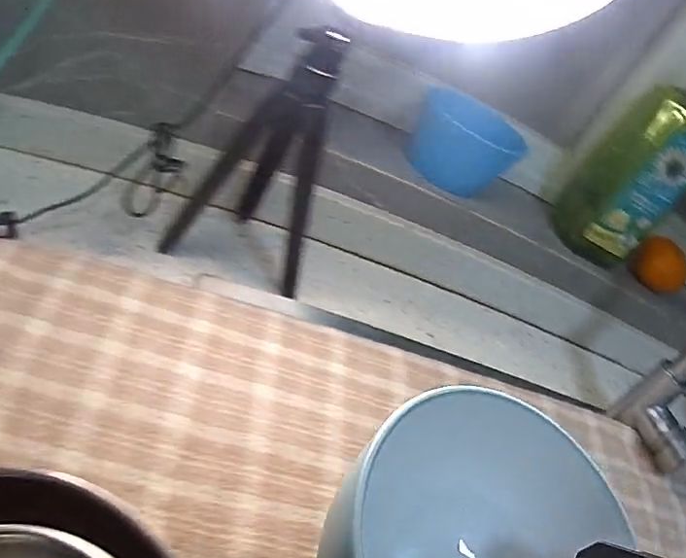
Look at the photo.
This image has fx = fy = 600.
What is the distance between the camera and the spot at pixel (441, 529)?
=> 0.161 meters
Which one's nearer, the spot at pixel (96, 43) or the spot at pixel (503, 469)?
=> the spot at pixel (503, 469)
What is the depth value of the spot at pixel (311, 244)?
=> 0.555 meters
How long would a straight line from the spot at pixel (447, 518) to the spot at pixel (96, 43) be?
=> 0.466 meters
